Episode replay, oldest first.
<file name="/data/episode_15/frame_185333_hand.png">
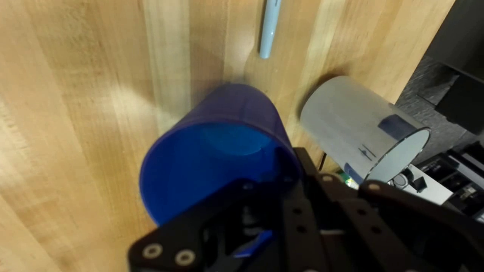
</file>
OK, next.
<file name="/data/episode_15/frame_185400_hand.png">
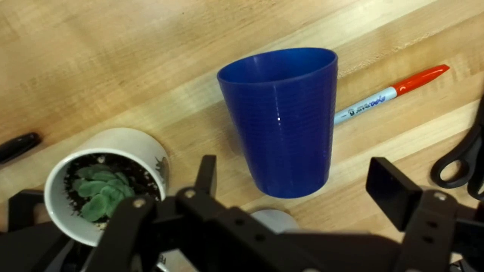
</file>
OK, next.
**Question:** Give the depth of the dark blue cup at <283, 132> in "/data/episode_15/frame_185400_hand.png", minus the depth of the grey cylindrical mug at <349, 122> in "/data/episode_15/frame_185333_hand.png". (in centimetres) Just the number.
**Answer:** -6.1

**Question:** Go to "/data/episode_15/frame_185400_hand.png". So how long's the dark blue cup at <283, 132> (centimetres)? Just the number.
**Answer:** 11.2

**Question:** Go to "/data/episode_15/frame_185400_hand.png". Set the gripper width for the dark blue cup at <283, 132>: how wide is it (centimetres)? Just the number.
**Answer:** 6.8

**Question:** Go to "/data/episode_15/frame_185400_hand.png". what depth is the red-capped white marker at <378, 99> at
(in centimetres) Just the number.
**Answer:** 24.5

